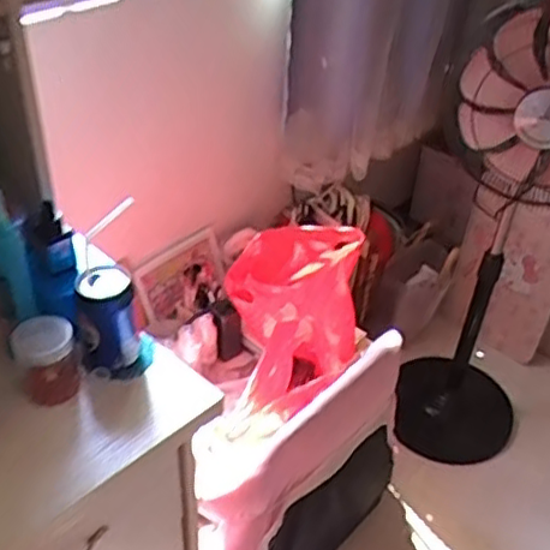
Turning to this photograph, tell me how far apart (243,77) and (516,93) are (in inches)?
24.05

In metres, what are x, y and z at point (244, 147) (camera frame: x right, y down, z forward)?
(-0.070, -0.293, 1.723)

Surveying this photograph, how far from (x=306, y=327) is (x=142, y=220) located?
588 millimetres

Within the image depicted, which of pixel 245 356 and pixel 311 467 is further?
pixel 245 356

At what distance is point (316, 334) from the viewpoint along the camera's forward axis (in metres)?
1.322

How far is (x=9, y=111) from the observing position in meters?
0.821

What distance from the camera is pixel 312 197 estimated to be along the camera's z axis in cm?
178.7

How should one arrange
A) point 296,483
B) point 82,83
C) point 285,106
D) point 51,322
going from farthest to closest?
point 285,106, point 82,83, point 296,483, point 51,322

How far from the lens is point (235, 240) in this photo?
168.2cm

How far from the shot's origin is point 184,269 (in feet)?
5.431

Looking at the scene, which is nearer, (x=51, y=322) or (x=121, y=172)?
(x=51, y=322)

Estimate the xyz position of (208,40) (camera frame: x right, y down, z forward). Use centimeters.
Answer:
(-13.3, -46.9, 151.6)

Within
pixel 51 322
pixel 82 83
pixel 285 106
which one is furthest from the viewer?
pixel 285 106

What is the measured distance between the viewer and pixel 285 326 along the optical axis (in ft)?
4.261

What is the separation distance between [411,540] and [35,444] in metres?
1.011

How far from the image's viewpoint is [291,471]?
3.875 feet

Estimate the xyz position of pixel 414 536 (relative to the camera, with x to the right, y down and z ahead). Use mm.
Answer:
(304, 567, 1557)

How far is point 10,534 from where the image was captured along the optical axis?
2.568ft

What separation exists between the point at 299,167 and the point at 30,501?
1.145m

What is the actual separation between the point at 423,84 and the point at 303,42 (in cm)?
35.8

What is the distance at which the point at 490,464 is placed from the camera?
1733 mm

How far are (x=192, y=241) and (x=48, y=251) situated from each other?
0.815 meters
